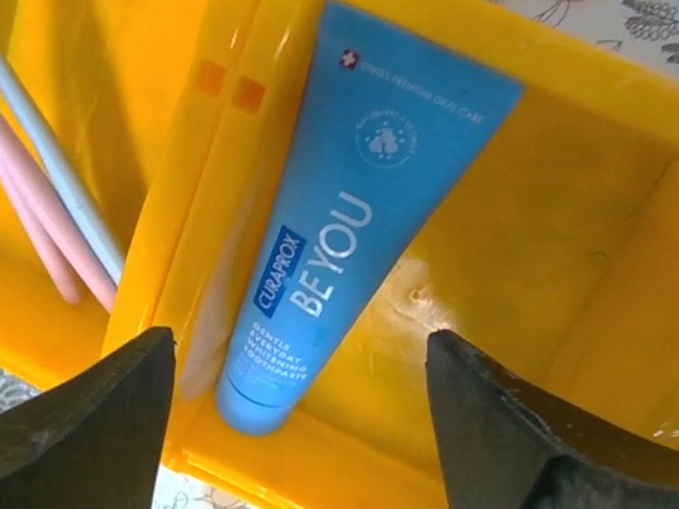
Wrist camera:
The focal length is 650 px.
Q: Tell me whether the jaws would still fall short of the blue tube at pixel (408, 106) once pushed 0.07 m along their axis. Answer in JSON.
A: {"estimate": false}
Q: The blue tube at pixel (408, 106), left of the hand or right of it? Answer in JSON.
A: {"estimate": "right"}
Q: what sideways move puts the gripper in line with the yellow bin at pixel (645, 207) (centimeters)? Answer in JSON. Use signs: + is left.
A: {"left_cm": -10.2}
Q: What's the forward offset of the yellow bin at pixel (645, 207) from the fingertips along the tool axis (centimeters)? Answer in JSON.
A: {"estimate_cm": 5.2}
